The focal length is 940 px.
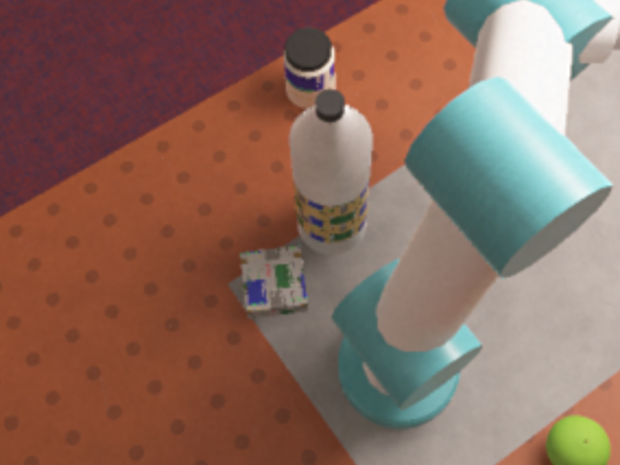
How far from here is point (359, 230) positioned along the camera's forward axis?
45.72 inches

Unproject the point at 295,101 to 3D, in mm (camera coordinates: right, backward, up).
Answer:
(-19, -1266, 177)

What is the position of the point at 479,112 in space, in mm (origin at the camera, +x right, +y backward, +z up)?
(126, -709, 90)

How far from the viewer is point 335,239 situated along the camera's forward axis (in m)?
1.148

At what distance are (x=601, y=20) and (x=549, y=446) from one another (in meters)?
0.482

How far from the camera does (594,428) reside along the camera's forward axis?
1.056 m

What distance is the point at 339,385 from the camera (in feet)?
3.729

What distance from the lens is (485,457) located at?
1.102m

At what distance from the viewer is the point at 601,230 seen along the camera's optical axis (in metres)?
1.202

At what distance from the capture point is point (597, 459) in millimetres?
1044

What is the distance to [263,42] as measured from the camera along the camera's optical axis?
2.329 meters

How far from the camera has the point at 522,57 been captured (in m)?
0.783

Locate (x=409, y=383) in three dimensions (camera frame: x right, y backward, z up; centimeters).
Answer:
(9.6, -93.8, -14.6)
